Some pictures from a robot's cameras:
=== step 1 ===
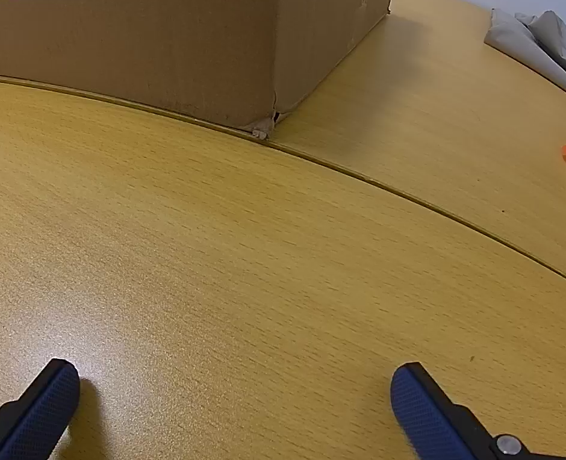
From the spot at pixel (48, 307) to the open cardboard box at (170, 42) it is 13.7 cm.
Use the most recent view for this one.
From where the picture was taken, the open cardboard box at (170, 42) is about 16.3 cm away.
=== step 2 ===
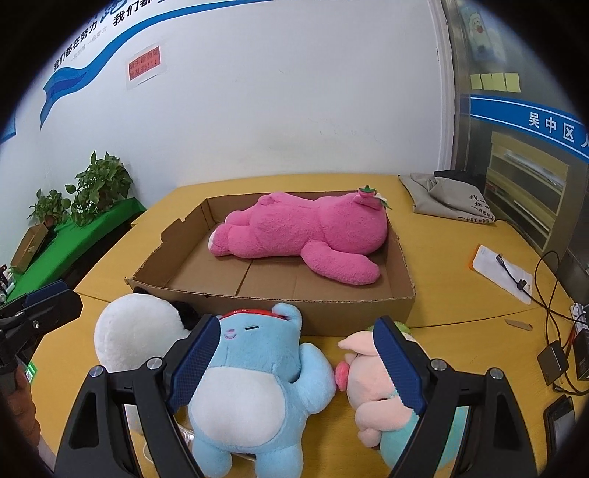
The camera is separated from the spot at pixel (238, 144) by 90.1 cm.
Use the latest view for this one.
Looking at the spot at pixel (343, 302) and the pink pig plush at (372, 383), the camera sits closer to the pink pig plush at (372, 383).
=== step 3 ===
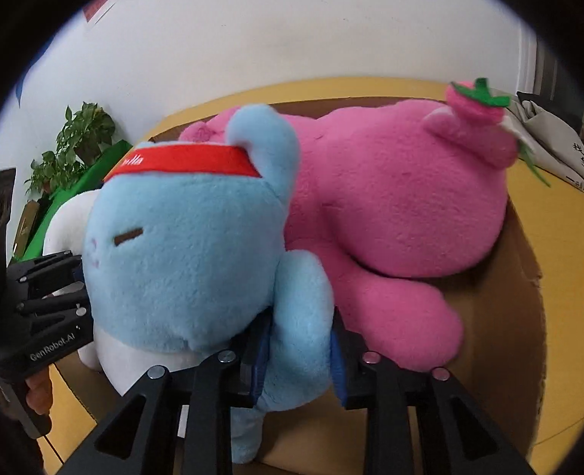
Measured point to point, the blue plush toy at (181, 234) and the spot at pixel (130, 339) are 5.2 cm apart.
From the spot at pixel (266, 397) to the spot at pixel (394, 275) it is 9.7 cm.
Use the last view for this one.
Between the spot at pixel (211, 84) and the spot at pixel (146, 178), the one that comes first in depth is the spot at pixel (146, 178).
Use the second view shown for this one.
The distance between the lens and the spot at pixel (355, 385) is 18.0 cm.
